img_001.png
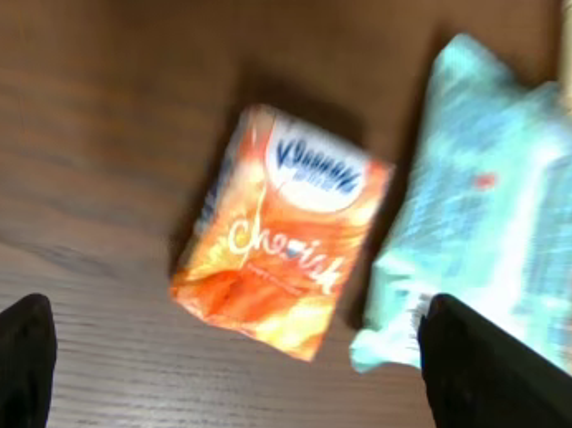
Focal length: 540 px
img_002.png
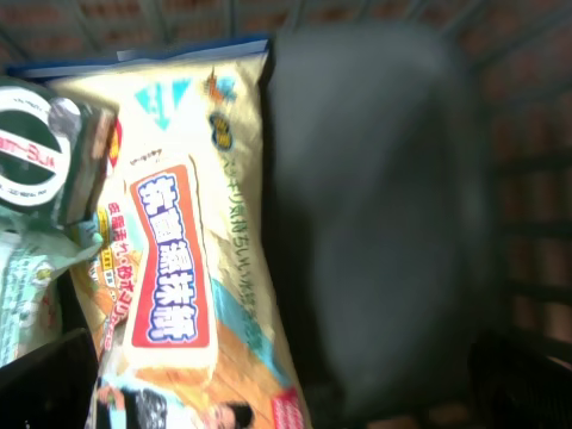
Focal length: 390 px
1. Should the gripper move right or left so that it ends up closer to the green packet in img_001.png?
right
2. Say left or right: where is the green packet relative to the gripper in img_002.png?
left
